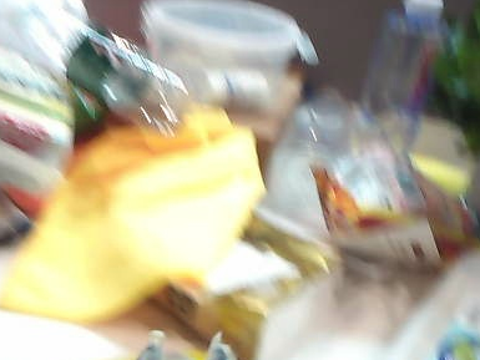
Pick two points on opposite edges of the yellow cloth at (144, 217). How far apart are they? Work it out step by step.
Physical size: about 21.2 cm
Edges: (81, 321), (210, 110)
Size in the image = sqrt((210 - 81)^2 + (321 - 110)^2) = 247 px
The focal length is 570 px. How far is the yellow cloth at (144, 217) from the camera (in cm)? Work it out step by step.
Distance from the camera = focal length * physical size / size in the image = 570 * 21.2 / 247 = 48.9 cm
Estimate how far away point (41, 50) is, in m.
0.534
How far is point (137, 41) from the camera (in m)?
0.807
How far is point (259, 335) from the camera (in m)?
0.361
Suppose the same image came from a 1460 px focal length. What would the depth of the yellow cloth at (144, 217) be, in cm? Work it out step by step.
Distance from the camera = focal length * physical size / size in the image = 1460 * 21.2 / 247 = 125.3 cm
